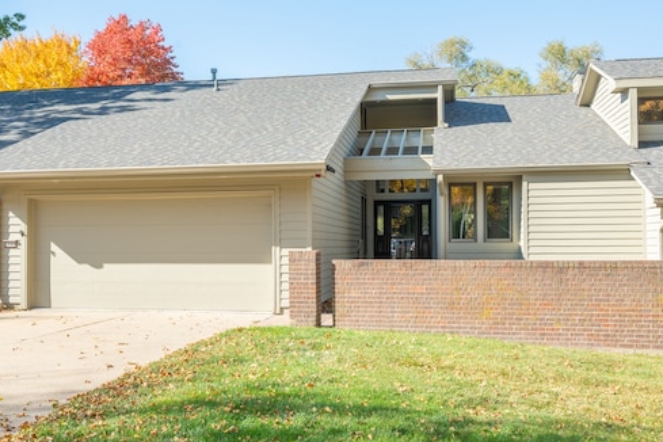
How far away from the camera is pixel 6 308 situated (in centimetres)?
1167

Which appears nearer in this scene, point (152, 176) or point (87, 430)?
point (87, 430)

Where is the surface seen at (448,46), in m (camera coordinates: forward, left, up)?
(41.38, -7.34, 11.00)

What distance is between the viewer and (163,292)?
1152 centimetres

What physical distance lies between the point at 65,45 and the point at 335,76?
19.1m

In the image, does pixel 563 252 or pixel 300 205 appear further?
pixel 563 252

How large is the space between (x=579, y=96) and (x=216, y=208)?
390 inches

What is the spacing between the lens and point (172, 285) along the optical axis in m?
11.5

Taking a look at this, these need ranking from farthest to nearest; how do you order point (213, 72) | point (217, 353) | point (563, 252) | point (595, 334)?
point (213, 72) > point (563, 252) > point (595, 334) > point (217, 353)

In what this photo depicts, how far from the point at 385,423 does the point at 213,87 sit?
13.1 metres

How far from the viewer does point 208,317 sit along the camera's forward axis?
10635 millimetres

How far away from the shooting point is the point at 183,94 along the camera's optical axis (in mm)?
15843

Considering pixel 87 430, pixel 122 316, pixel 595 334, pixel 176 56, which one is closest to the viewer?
pixel 87 430

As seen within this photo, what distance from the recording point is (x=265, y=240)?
36.6ft

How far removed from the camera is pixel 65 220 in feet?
38.7

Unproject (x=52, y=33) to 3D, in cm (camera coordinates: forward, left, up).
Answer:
(3060, 1326, 891)

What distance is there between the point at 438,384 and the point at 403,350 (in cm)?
161

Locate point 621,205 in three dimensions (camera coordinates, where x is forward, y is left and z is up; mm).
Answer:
(12752, -5557, 303)

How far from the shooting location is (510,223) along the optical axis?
44.7 feet

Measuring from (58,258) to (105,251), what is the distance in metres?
0.92

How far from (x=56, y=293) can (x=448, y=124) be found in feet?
31.4

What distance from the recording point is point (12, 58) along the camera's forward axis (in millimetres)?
29536

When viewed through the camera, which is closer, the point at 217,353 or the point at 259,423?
the point at 259,423
